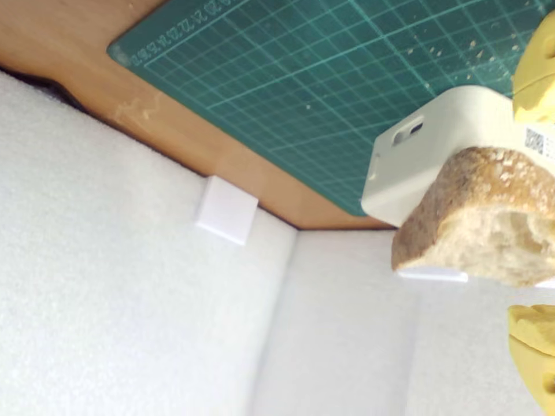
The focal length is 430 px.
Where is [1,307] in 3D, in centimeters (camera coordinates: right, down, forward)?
(-24.3, 8.8, 37.9)

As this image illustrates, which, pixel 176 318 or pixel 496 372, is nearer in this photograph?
pixel 496 372

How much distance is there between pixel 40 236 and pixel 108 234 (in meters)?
0.06

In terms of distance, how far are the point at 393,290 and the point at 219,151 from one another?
9.67 inches

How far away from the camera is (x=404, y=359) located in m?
0.43

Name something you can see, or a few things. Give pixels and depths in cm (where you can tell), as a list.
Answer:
- bread (483,219)
- cream block (443,127): 26.1 cm

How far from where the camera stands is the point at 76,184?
43.1 centimetres

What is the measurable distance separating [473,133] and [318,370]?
0.35 metres

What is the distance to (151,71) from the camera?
349 mm

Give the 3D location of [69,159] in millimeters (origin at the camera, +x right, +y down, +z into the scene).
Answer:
(-206, -48, 431)

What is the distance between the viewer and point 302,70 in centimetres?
29.3

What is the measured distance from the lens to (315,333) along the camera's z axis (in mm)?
520

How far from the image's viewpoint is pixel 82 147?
439mm

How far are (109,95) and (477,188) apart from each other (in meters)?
0.34

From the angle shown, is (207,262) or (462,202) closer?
(462,202)

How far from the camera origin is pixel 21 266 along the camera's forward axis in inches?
15.49

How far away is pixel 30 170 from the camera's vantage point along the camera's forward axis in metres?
0.41

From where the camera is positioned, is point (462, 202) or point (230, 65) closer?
point (462, 202)
